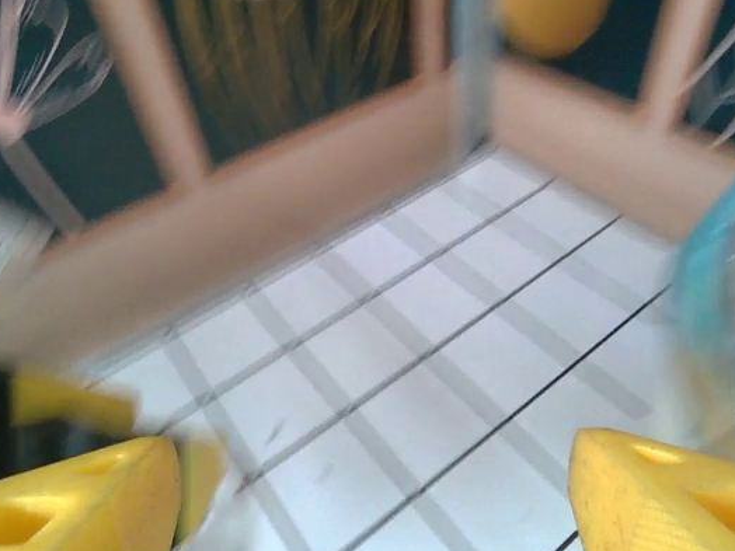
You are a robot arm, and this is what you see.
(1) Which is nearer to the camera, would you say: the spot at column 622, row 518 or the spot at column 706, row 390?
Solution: the spot at column 622, row 518
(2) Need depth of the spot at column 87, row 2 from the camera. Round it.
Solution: 46 cm
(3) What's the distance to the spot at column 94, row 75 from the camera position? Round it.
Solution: 49 cm
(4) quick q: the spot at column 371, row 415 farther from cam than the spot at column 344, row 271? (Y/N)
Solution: N
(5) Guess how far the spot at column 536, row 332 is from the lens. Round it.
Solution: 56 cm
